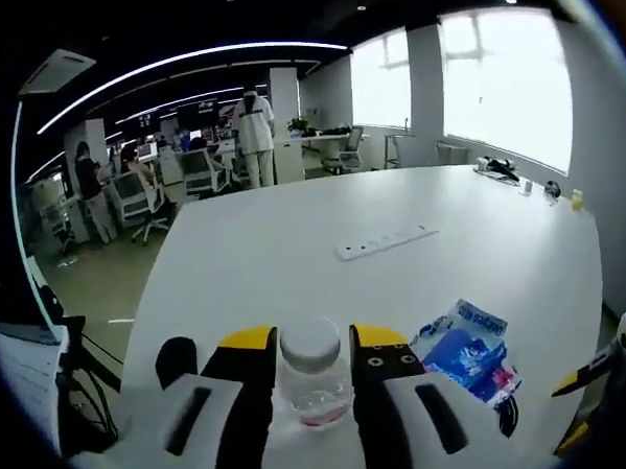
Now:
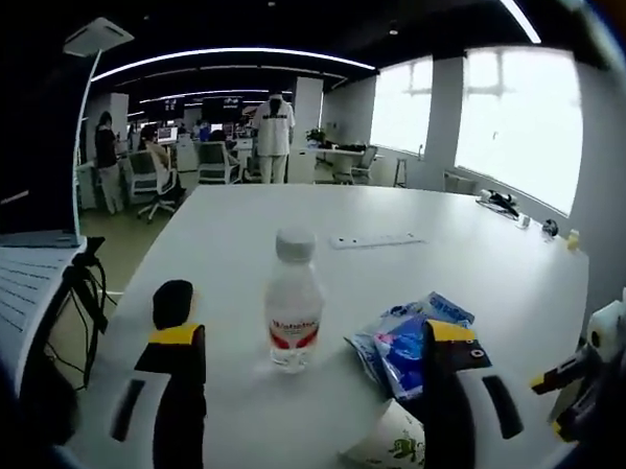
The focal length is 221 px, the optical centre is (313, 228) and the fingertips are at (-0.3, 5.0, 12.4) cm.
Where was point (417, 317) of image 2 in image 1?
[448, 333]
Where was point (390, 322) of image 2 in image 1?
[423, 346]
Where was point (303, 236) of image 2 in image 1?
[316, 345]
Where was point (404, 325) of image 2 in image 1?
[437, 349]
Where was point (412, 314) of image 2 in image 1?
[443, 332]
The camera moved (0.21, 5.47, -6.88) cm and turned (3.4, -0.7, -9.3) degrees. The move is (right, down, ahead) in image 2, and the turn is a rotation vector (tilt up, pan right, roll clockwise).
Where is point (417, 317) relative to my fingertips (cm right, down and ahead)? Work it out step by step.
Same point in image 1: (448, 333)
Lens distortion: too large to triangulate
Depth ≈ 30.4 cm
Right of the camera ≈ 16.6 cm
Down from the camera ≈ 14.1 cm
Offset = (right, down, depth) - fingertips = (16.6, 14.1, 30.4) - (-0.3, 5.0, 12.4) = (16.9, 9.1, 18.0) cm
Between the fingers? no
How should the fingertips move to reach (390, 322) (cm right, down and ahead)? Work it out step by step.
Same point in image 1: (423, 346)
Lens distortion: too large to triangulate
Depth ≈ 29.8 cm
Right of the camera ≈ 11.6 cm
Down from the camera ≈ 14.1 cm
Offset = (right, down, depth) - fingertips = (11.6, 14.1, 29.8) - (-0.3, 5.0, 12.4) = (11.9, 9.1, 17.4) cm
Between the fingers? no
